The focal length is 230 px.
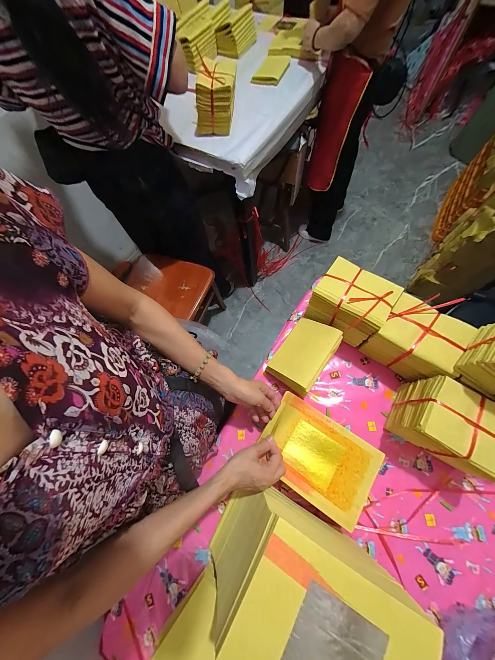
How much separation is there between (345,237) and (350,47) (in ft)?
3.110

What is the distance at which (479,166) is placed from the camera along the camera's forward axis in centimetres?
126.2

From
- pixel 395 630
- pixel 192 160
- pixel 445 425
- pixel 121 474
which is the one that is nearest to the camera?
pixel 121 474

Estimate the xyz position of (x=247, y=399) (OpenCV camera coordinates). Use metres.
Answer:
(0.000, 0.134, 0.437)

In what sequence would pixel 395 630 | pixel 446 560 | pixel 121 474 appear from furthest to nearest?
pixel 446 560 > pixel 395 630 > pixel 121 474

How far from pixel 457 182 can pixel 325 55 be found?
126.9cm

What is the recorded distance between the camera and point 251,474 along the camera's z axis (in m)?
0.398

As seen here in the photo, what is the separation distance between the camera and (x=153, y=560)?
30.2 centimetres

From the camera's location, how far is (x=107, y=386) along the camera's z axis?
210 mm

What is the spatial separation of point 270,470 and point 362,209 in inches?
73.86

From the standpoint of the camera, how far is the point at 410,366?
1.679ft

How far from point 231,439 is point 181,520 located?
0.745 ft

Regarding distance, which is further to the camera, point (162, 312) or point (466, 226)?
point (466, 226)

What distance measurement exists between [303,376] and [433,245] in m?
1.521

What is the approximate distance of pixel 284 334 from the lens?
2.101 feet

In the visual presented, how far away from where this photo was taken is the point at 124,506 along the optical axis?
26.1cm

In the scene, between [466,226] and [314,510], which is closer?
[314,510]

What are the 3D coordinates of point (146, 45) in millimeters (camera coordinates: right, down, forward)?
(-234, -659, 527)

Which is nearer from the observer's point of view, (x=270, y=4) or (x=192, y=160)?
(x=192, y=160)

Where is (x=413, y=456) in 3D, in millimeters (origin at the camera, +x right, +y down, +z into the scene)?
(377, 288, 517)

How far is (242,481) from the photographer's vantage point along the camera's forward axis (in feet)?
1.288

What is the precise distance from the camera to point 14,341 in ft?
0.524
